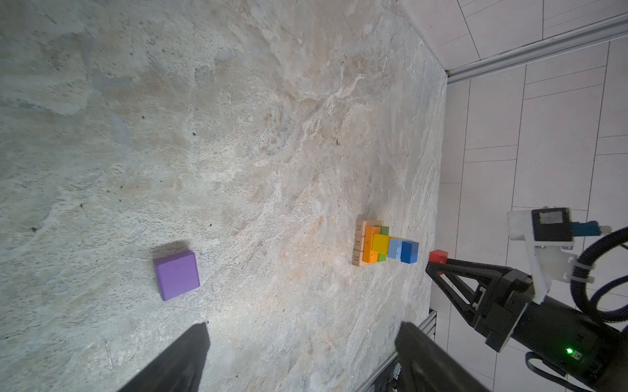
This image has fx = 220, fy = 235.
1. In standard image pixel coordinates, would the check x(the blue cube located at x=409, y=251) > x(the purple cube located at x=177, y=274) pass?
yes
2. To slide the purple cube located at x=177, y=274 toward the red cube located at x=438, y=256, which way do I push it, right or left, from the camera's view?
right
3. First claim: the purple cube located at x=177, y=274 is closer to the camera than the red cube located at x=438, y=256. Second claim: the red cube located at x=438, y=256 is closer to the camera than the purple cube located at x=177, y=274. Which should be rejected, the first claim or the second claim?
the second claim
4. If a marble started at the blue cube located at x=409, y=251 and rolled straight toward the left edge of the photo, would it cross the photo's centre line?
yes
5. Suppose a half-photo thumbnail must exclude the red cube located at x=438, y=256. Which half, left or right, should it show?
left
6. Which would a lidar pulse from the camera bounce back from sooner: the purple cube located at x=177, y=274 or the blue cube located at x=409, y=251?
the purple cube
